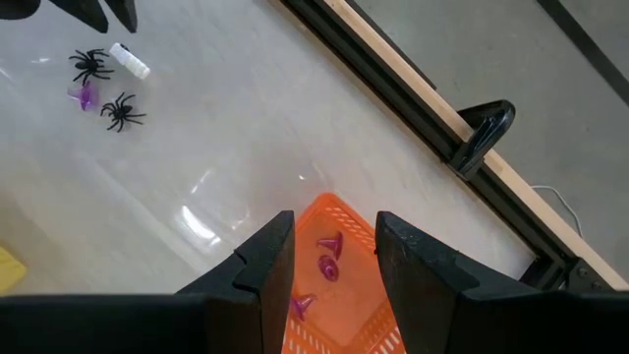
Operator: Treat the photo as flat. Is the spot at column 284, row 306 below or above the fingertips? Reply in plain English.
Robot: In the photo, the spot at column 284, row 306 is below the fingertips.
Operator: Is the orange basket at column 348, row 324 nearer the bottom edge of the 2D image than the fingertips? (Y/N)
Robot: Y.
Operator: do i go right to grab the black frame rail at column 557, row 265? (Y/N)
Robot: Y
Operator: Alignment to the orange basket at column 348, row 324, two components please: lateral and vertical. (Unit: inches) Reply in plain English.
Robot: Shift it 0.8 in right and 6.7 in down.
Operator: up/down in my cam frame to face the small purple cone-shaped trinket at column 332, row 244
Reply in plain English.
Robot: Down, in its own frame.
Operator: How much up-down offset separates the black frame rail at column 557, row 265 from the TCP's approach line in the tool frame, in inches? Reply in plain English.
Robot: Estimate: 5.1 in down.
